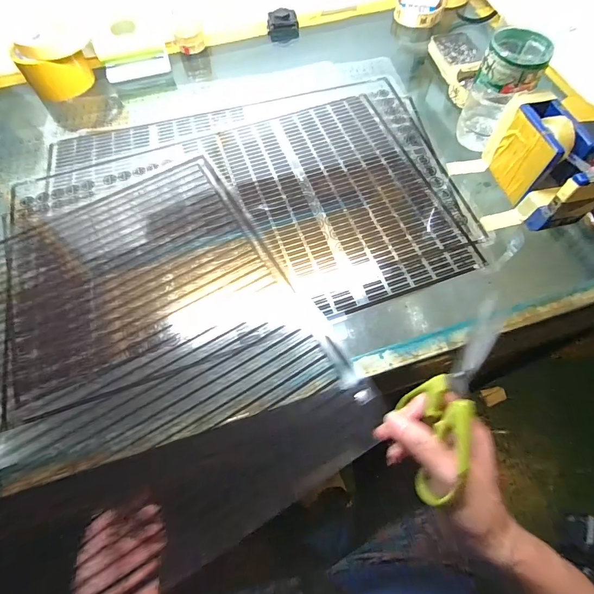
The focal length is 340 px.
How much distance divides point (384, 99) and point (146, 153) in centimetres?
35.3

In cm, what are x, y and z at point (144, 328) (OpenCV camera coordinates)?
(-15.6, 3.2, 35.2)

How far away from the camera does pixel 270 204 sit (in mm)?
425

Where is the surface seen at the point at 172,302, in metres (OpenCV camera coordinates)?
(-0.132, 0.005, 0.365)

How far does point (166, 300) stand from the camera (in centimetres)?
36.7

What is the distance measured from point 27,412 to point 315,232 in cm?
33.8

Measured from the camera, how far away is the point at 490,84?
0.39 metres

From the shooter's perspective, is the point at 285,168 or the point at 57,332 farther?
the point at 285,168

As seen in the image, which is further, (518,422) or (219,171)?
(518,422)

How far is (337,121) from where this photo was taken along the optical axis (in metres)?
0.49

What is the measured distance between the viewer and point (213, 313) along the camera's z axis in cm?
35.9

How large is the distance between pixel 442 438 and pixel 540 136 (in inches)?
12.56

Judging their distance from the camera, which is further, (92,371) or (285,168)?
(285,168)

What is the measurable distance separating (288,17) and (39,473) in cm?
74.3

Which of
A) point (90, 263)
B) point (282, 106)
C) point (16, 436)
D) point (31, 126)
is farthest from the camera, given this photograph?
point (31, 126)

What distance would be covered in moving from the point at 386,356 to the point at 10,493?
35.0cm

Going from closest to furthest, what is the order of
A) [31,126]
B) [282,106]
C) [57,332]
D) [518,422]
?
[57,332] → [282,106] → [31,126] → [518,422]

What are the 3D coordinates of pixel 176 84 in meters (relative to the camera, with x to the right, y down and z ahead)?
(-0.221, -0.390, 0.635)

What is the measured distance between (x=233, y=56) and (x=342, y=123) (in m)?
0.31

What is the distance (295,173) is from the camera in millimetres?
447

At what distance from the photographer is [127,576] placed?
0.29 meters

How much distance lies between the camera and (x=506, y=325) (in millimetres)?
355

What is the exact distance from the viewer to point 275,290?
14.46 inches
